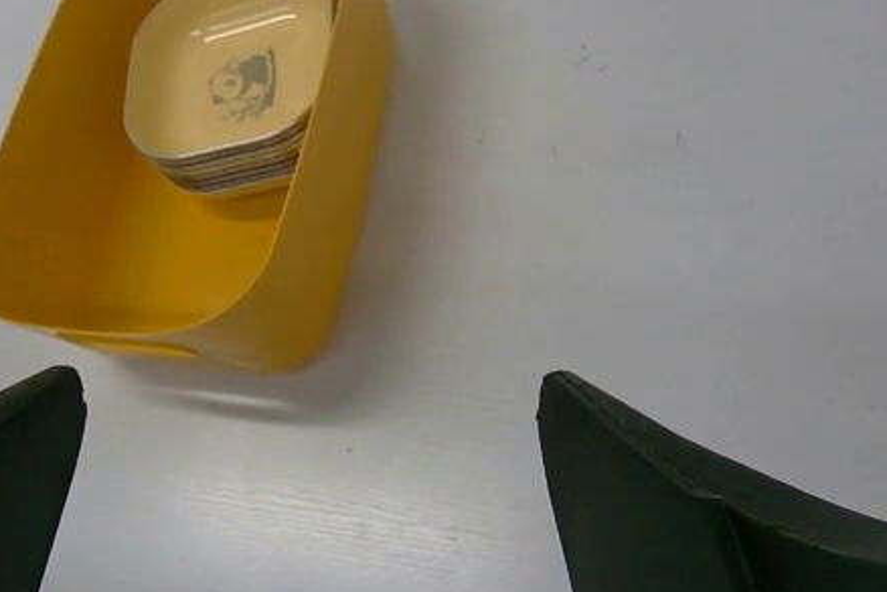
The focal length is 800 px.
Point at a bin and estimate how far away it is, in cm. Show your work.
Pixel: (122, 236)
Edges: (37, 60), (373, 159)
Size in pixels = sqrt((373 - 37)^2 + (159 - 60)^2) = 350 px
Real size ≈ 22.6 cm
Depth = focal length * real size / size in pixels = 800 * 22.6 / 350 = 51.7 cm
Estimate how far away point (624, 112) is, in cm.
47.6
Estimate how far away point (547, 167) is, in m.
0.48
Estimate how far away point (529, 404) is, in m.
0.42
